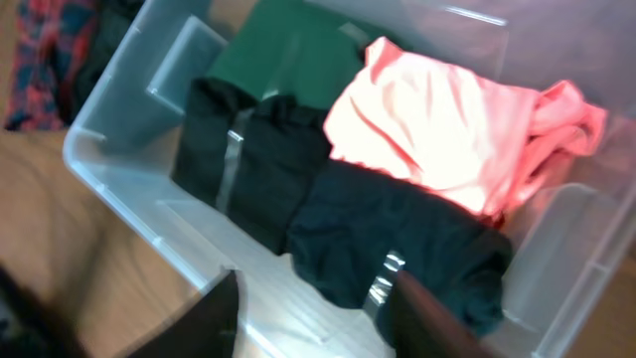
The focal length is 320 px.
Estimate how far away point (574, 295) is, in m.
0.150
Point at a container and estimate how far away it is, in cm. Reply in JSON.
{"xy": [531, 44], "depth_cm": 21.2}
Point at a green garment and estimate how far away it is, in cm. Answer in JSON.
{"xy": [292, 55], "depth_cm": 29.9}
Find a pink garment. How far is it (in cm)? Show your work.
Position in the image: (469, 135)
Edges: (335, 104), (561, 157)
Size in pixels = √((561 - 335)² + (157 - 104)²) = 232 px
True size ≈ 17.1 cm
Distance = focal length · true size / size in pixels = 320 · 17.1 / 232 = 23.6 cm
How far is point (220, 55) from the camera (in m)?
0.333
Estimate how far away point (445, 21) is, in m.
0.238
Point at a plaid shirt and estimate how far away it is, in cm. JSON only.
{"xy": [56, 21], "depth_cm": 50.6}
